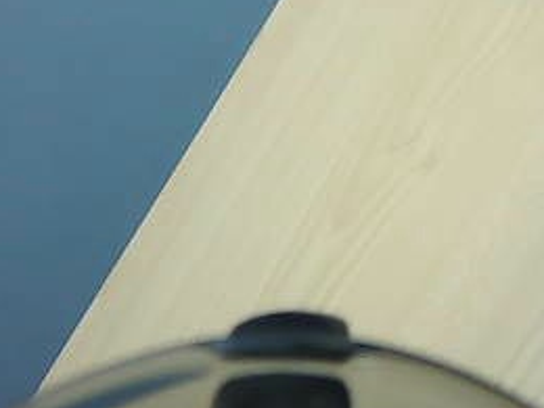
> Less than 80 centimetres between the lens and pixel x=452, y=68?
yes
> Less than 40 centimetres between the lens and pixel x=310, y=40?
no
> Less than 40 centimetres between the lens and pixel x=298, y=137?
no
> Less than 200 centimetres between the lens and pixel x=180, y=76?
yes
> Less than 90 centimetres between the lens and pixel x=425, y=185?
yes
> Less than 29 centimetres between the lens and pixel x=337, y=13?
no
